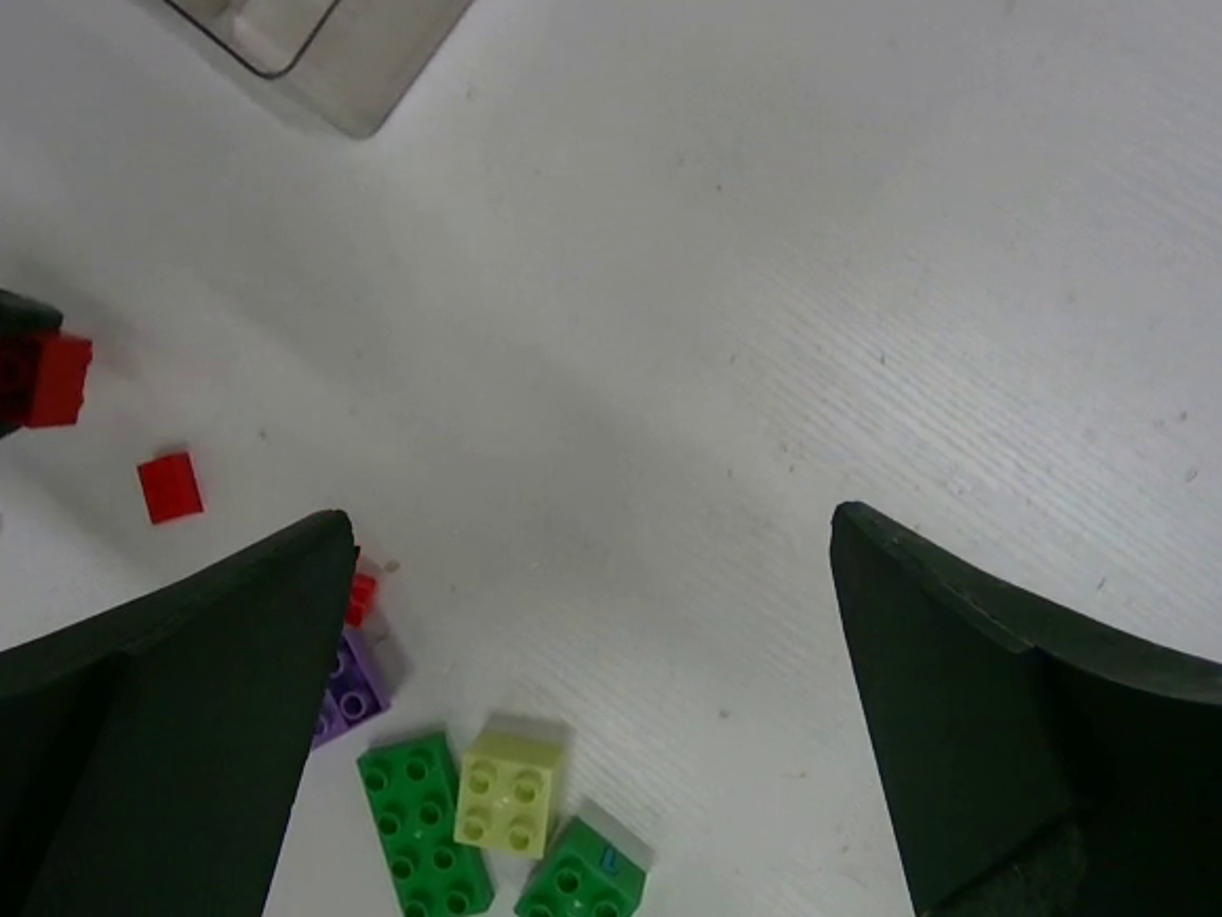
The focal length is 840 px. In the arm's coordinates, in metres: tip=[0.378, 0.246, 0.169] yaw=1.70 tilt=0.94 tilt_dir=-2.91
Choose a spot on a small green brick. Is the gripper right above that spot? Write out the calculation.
Small green brick: pixel (439, 875)
Where the gripper would land: (664, 497)
Offset right in the image: about -0.082 m
Offset up in the image: about -0.133 m
Image right, in the arm's axes = (cos(yaw), sin(yaw)) = (cos(1.70), sin(1.70)) = (-0.129, 0.992)
Image up, in the arm's axes = (-sin(yaw), cos(yaw)) = (-0.992, -0.129)
Move = offset right * image right + offset up * image up = -0.082 * (-0.129, 0.992) + (-0.133) * (-0.992, -0.129) = (0.143, -0.064) m
Target = tip + move = (0.378, 0.246) + (0.143, -0.064) = (0.521, 0.182) m
Length of the move = sqrt(0.143^2 + (-0.064)^2) = 0.157 m
Lined up (within 0.02 m)? 0.157 >= 0.02, so no
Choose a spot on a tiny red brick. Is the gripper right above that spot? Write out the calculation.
Tiny red brick: pixel (173, 496)
Where the gripper would land: (664, 497)
Offset right in the image: about -0.184 m
Offset up in the image: about 0.002 m
Image right, in the arm's axes = (cos(yaw), sin(yaw)) = (cos(1.70), sin(1.70)) = (-0.129, 0.992)
Image up, in the arm's axes = (-sin(yaw), cos(yaw)) = (-0.992, -0.129)
Move = offset right * image right + offset up * image up = -0.184 * (-0.129, 0.992) + 0.002 * (-0.992, -0.129) = (0.022, -0.183) m
Target = tip + move = (0.378, 0.246) + (0.022, -0.183) = (0.400, 0.063) m
Length of the move = sqrt(0.022^2 + (-0.183)^2) = 0.184 m
Lined up (within 0.02 m)? 0.184 >= 0.02, so no
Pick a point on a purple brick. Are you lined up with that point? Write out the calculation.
Purple brick: pixel (355, 690)
Where the gripper would land: (664, 497)
Offset right in the image: about -0.106 m
Offset up in the image: about -0.065 m
Image right, in the arm's axes = (cos(yaw), sin(yaw)) = (cos(1.70), sin(1.70)) = (-0.129, 0.992)
Image up, in the arm's axes = (-sin(yaw), cos(yaw)) = (-0.992, -0.129)
Move = offset right * image right + offset up * image up = -0.106 * (-0.129, 0.992) + (-0.065) * (-0.992, -0.129) = (0.078, -0.097) m
Target = tip + move = (0.378, 0.246) + (0.078, -0.097) = (0.456, 0.149) m
Length of the move = sqrt(0.078^2 + (-0.097)^2) = 0.124 m
Lined up (within 0.02 m)? 0.124 >= 0.02, so no
